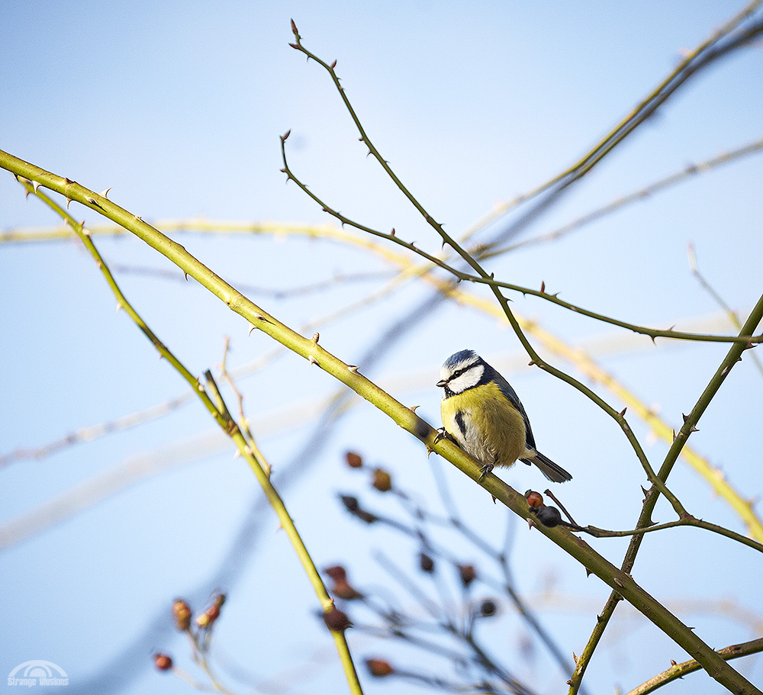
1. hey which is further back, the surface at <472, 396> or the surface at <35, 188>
The surface at <472, 396>.
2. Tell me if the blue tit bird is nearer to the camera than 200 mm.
No.
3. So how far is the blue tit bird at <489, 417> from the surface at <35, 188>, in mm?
298 mm.
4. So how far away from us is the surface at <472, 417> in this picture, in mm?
574 mm.
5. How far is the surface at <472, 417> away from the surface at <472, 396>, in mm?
18 mm.
